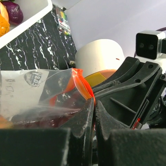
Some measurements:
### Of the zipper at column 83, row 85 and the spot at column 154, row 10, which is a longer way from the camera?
the spot at column 154, row 10

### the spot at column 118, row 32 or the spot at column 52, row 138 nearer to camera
the spot at column 52, row 138

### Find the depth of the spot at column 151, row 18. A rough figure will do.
709 mm

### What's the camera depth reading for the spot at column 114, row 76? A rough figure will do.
214 mm

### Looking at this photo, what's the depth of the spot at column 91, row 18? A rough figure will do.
872 mm

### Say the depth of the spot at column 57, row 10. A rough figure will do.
821 mm

